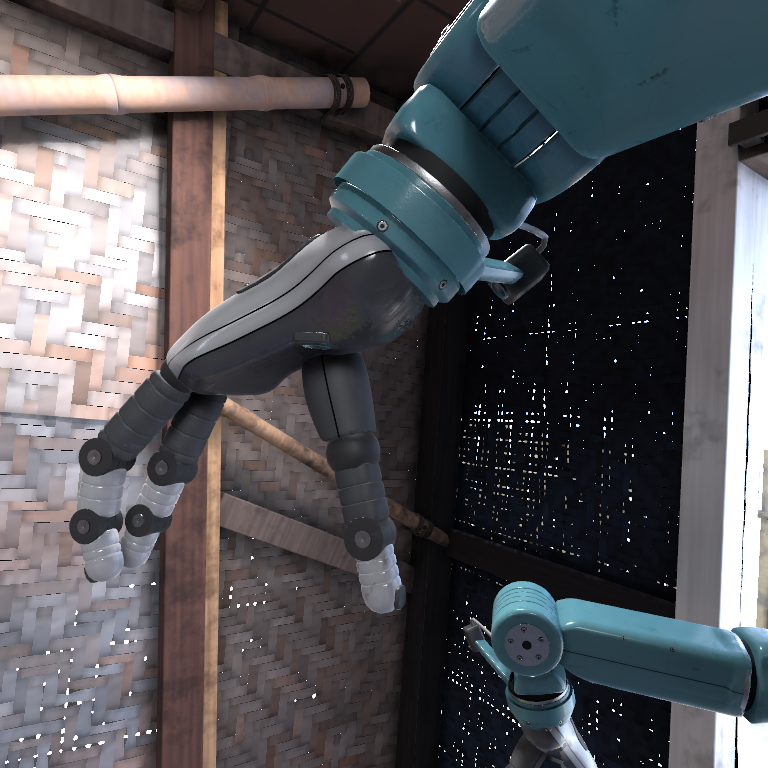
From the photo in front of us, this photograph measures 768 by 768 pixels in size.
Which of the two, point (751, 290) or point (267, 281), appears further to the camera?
point (751, 290)

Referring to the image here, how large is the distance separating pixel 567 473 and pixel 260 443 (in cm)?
59.6

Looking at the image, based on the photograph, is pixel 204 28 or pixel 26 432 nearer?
pixel 26 432

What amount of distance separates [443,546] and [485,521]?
12.4cm

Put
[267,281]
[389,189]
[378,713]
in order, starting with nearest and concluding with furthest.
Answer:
[389,189] < [267,281] < [378,713]

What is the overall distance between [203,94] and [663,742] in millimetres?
1276

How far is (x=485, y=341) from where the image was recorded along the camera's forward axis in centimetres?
121.7

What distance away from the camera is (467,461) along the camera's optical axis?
1.232 metres

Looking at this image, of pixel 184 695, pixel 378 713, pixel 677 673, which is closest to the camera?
pixel 677 673

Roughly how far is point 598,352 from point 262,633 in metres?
0.845

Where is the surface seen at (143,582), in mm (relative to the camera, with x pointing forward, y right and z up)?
(950, -427, -353)

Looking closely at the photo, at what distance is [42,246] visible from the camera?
86.6 cm

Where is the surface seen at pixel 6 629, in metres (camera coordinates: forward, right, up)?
(0.844, -0.596, -0.388)

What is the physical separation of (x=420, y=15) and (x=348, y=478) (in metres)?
1.062

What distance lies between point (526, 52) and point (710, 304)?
2.463 feet

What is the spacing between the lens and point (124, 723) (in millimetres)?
930

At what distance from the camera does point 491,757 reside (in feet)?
3.564

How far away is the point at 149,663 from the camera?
0.952 m

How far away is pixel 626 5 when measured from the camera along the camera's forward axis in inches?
4.37

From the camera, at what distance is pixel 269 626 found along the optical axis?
1.073m

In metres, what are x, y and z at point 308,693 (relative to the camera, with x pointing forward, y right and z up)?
(1.119, -0.158, -0.648)

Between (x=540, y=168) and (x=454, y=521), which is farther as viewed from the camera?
(x=454, y=521)

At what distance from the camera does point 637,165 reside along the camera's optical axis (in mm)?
942
